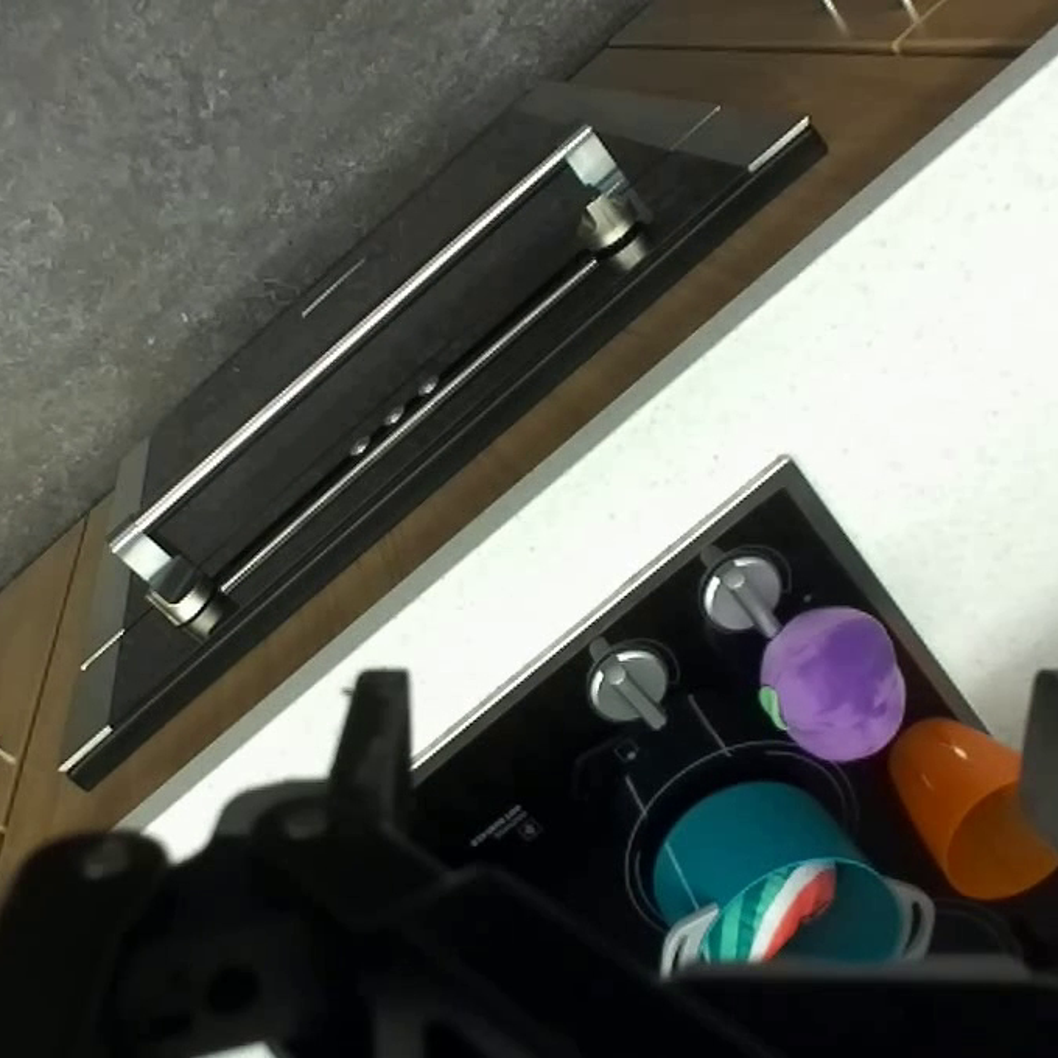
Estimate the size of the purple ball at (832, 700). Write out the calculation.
True span ≈ 7.3 cm
Edge pixels: (832, 609), (832, 760)
Span in the image = 760 - 609 = 151 px
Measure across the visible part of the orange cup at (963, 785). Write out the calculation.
True span ≈ 10.0 cm
Edge pixels: (934, 720), (1013, 895)
Span in the image = √((1013 - 934)² + (895 - 720)²) = 192 px
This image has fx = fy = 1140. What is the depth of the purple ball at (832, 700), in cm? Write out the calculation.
Distance from the camera = focal length · true span / span in the image = 1140 · 7.3 / 151 = 55.1 cm
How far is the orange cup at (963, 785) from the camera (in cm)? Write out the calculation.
Distance from the camera = focal length · true span / span in the image = 1140 · 10.0 / 192 = 59.4 cm
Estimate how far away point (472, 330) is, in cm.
73.0
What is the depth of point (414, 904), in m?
0.095
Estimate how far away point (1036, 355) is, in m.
0.554
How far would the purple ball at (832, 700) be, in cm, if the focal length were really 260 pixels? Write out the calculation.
Distance from the camera = focal length · true span / span in the image = 260 · 7.3 / 151 = 12.6 cm
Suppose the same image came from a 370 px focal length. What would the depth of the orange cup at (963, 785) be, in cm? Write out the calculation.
Distance from the camera = focal length · true span / span in the image = 370 · 10.0 / 192 = 19.3 cm
